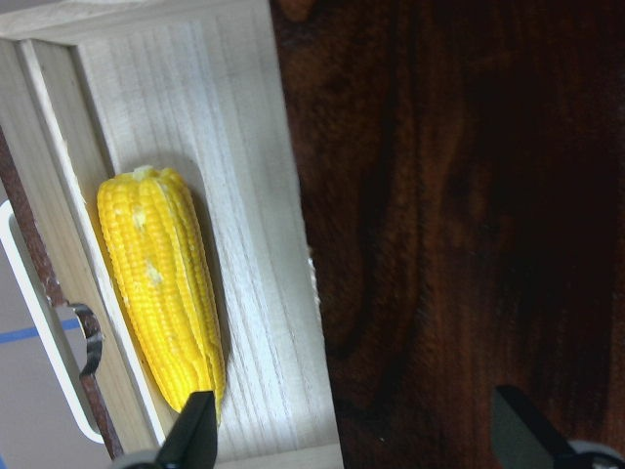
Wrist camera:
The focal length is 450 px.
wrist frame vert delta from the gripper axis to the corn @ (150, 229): Up by 50 millimeters
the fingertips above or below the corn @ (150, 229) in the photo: Below
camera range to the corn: 262 millimeters
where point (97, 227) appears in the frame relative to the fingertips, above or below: Above
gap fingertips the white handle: 212 millimeters
